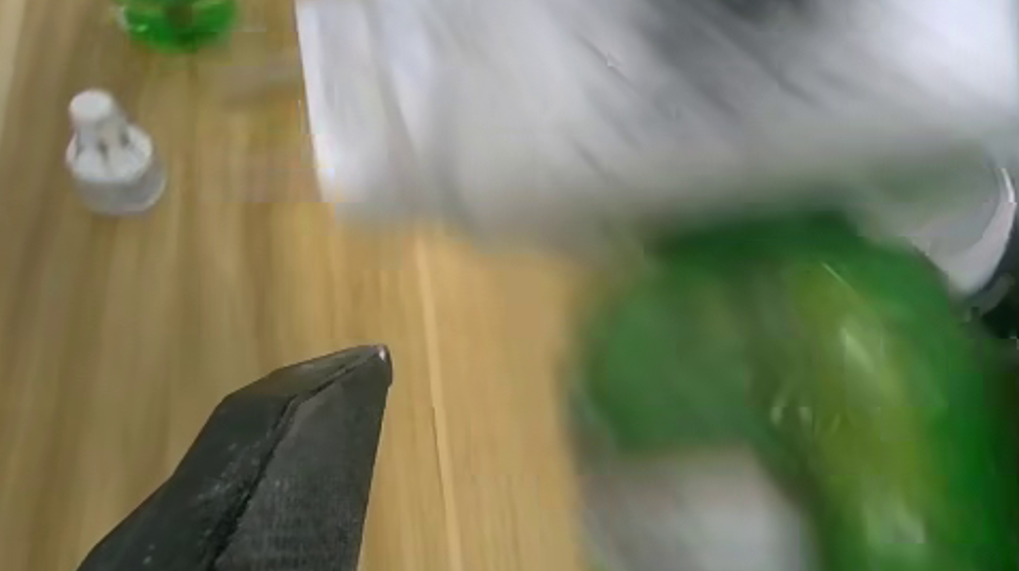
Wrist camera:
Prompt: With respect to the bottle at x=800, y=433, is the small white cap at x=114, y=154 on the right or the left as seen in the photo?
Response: Left.

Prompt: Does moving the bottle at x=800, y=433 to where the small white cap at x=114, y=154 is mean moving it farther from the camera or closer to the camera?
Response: Farther.

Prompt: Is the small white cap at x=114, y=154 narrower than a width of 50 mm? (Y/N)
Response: Y.

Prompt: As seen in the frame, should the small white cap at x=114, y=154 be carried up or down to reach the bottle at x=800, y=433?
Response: Down.

